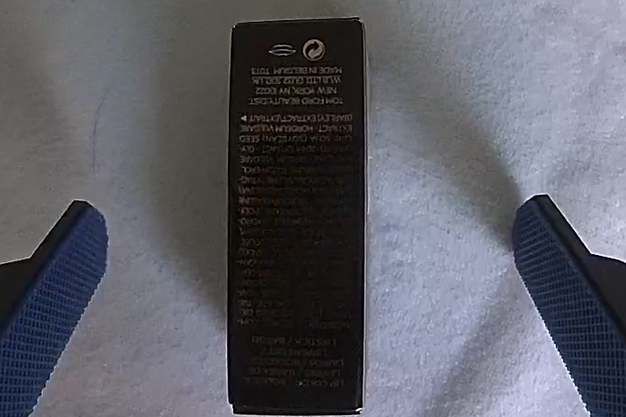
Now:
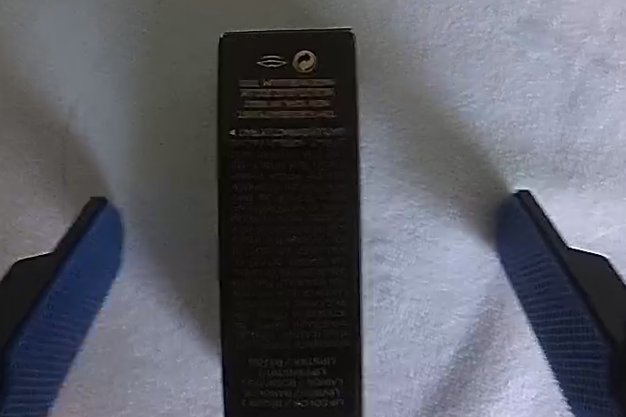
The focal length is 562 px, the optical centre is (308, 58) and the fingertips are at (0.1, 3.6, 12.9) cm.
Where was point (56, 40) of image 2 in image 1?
[86, 33]
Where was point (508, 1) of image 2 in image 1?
out of view
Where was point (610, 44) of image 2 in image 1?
out of view
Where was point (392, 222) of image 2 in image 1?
[406, 208]
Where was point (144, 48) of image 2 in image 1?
[169, 40]
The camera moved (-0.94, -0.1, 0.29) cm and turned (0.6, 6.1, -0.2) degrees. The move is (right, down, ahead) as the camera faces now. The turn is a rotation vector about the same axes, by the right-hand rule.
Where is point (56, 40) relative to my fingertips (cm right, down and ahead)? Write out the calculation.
Match in image 1: (86, 33)
Lens distortion: too large to triangulate
Estimated depth: about 12.8 cm
Right of the camera: about -6.2 cm
Down from the camera: about -0.4 cm
From the fingertips = (right, down, depth) - fingertips = (-6.2, -0.4, 12.8) - (0.1, 3.6, 12.9) = (-6.3, -4.0, -0.1) cm
Is that point where the fingertips would close? no
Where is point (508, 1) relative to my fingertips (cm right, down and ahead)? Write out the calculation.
Match in image 1: out of view, so can't triangulate
Estimated depth: about 12.5 cm
Right of the camera: about 4.7 cm
Down from the camera: about -1.3 cm
From the fingertips = (right, down, depth) - fingertips = (4.7, -1.3, 12.5) - (0.1, 3.6, 12.9) = (4.6, -4.9, -0.4) cm
Is that point where the fingertips would close? no
